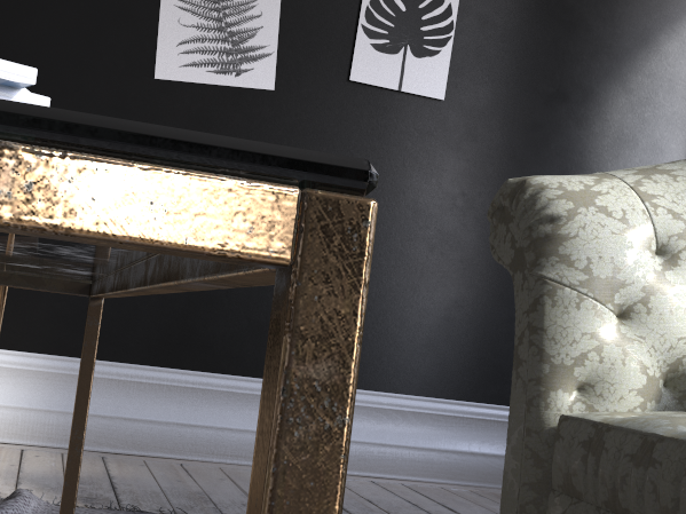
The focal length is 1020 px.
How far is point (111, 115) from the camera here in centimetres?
375

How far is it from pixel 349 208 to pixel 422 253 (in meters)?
3.79

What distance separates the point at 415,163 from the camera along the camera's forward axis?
13.4ft

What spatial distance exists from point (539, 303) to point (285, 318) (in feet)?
6.34

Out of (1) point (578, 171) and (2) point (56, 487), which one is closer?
(2) point (56, 487)

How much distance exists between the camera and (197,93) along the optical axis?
385 cm

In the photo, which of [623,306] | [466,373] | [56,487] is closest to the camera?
[623,306]

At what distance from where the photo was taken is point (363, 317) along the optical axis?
0.99ft

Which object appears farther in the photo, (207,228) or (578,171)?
(578,171)

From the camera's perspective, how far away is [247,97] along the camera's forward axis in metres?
3.90

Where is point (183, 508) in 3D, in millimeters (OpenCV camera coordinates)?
(-435, 688, 2759)

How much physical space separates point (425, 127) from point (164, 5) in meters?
1.14

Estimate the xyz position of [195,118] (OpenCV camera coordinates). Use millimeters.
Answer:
(-564, -528, 3841)

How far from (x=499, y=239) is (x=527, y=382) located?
0.39 metres

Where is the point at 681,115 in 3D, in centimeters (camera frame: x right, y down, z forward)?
(145, -61, 444)

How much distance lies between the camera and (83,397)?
5.41ft

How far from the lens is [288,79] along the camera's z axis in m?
3.95

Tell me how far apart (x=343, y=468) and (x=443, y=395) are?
3.83m

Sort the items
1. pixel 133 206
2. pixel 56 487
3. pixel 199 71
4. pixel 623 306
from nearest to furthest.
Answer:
pixel 133 206 → pixel 623 306 → pixel 56 487 → pixel 199 71

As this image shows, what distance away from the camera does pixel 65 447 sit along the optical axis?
142 inches

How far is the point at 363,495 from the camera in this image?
3.45 m

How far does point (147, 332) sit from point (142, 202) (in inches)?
140

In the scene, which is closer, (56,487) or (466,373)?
(56,487)
